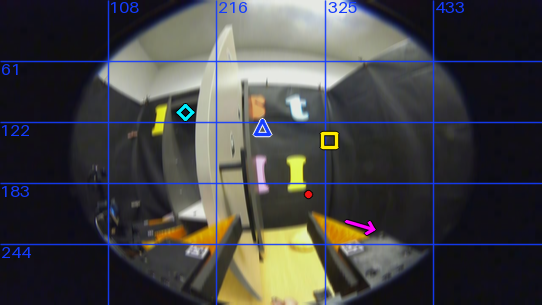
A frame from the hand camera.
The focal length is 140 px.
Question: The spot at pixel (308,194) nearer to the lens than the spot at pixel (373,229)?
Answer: nope

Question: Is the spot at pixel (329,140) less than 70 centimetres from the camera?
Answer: nope

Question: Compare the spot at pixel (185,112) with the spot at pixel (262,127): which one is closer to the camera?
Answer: the spot at pixel (185,112)

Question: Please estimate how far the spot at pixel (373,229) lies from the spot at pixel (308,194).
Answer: 68.3 centimetres

